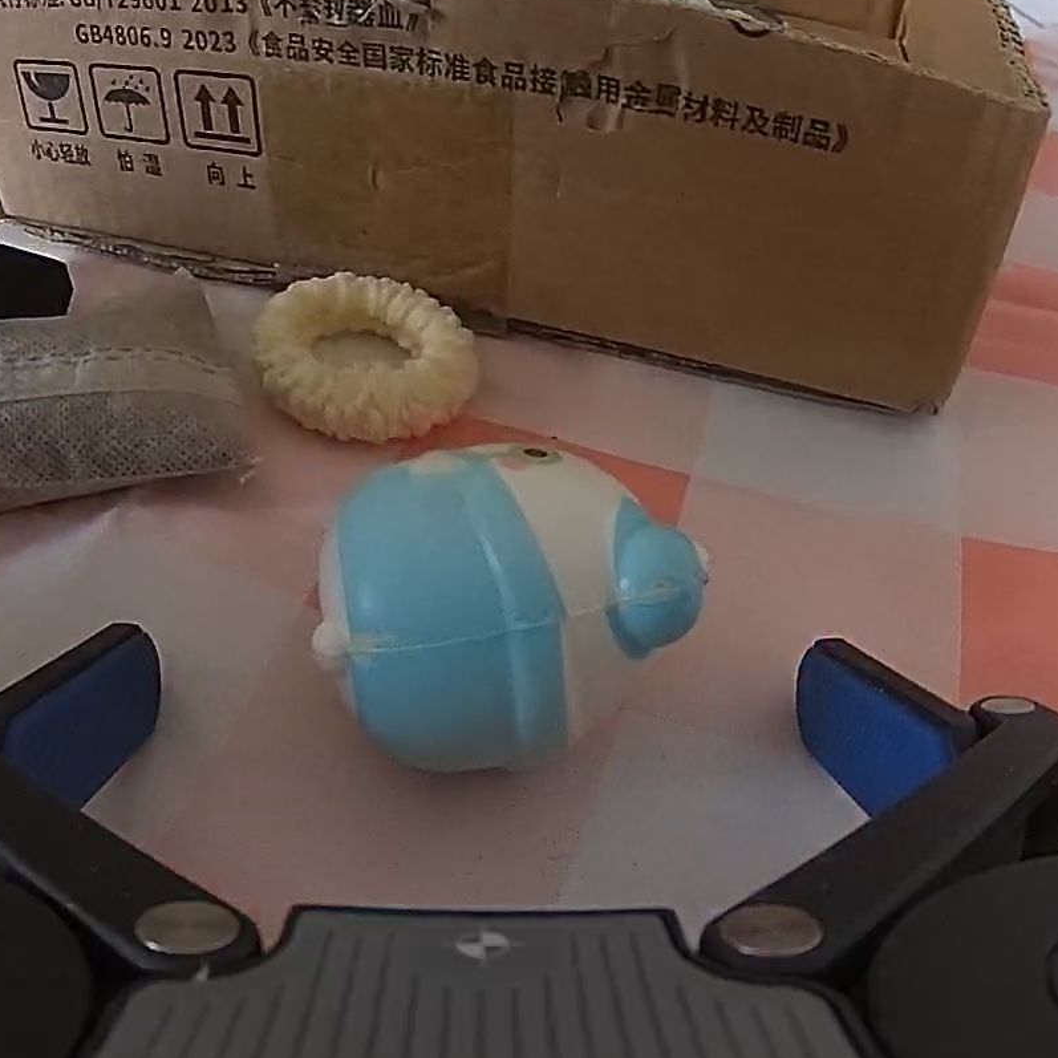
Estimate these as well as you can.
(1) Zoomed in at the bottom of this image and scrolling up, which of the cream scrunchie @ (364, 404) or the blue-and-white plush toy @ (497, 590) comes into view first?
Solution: The blue-and-white plush toy
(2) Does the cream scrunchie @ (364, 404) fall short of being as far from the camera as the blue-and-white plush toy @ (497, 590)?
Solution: No
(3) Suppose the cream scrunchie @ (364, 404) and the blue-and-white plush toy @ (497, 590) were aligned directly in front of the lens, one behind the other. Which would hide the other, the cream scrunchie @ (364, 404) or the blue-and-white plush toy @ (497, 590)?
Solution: The blue-and-white plush toy
